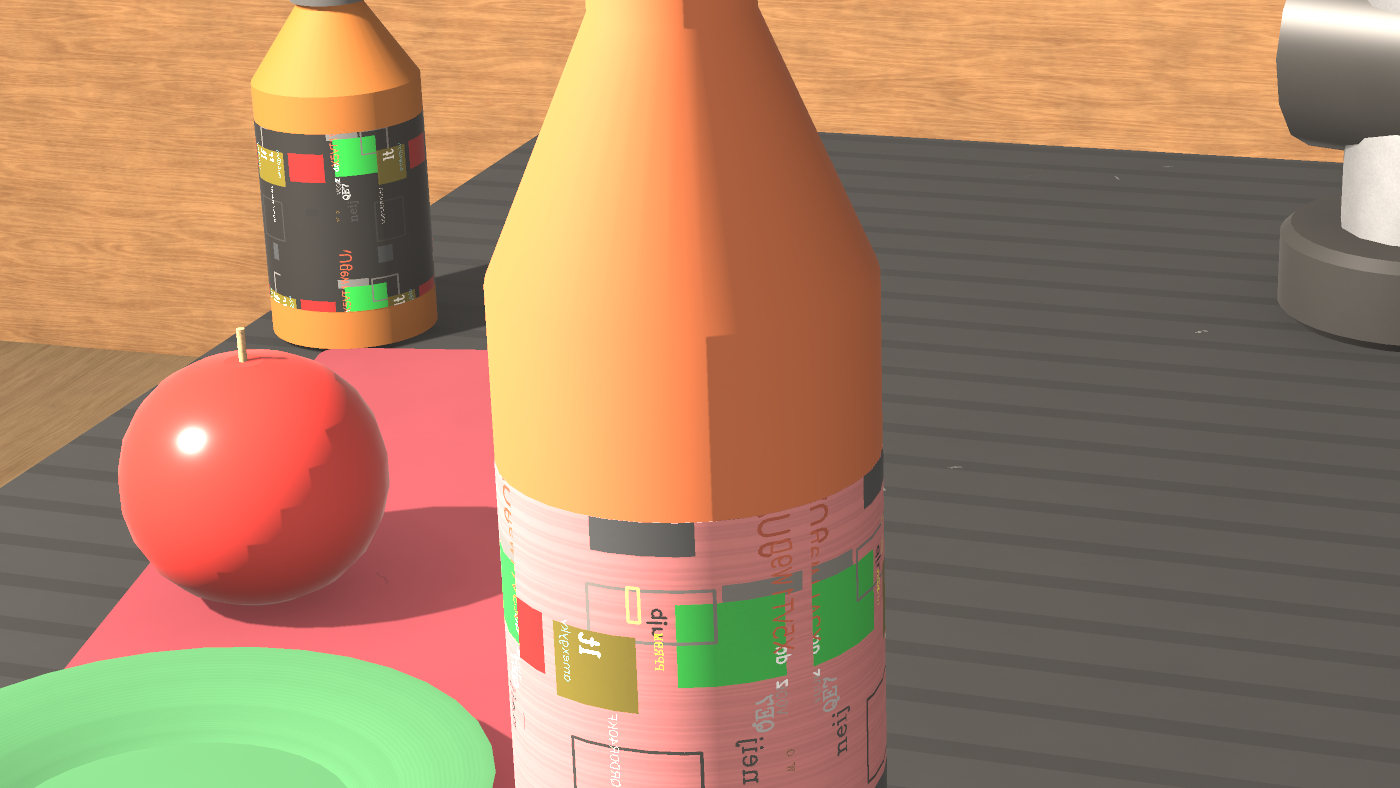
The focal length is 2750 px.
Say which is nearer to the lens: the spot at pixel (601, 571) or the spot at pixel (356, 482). spot at pixel (601, 571)
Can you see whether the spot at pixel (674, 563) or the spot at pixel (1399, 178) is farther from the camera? spot at pixel (1399, 178)
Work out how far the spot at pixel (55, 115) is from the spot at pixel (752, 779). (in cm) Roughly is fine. 345
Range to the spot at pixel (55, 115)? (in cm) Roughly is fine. 382
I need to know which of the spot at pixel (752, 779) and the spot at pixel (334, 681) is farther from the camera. spot at pixel (334, 681)
